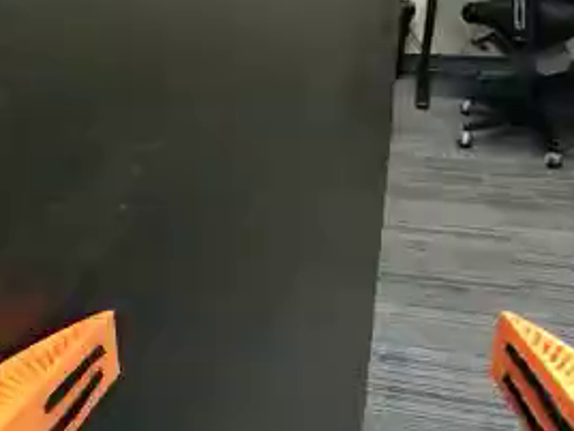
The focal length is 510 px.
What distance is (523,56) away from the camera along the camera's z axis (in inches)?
83.22

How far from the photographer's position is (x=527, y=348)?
0.511 ft

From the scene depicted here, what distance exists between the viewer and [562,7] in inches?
73.05

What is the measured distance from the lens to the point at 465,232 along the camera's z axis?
67.33 inches

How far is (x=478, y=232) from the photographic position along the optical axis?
170.7 centimetres

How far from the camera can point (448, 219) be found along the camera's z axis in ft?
5.830

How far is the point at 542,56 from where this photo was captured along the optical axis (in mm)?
2093

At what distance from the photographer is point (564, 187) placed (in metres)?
1.913

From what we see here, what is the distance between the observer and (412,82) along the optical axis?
2.894 metres
